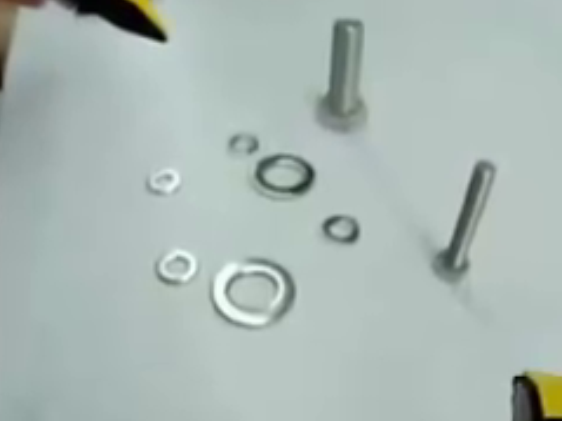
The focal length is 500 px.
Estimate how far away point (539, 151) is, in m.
0.280
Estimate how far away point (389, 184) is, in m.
0.264
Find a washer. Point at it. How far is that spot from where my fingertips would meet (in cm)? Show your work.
Where the fingertips would meet: at (245, 388), depth ≈ 12.5 cm
Washer: at (248, 316), depth ≈ 20.1 cm
Forward = object depth - fingertip depth = 20.1 - 12.5 = 7.6 cm
Right of the fingertips ≈ 0.3 cm
Down from the fingertips ≈ 0.3 cm
Total distance = √(forward² + right² + down²) = √(7.6² + 0.3² + 0.3²) = 7.6 cm
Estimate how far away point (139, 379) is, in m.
0.178
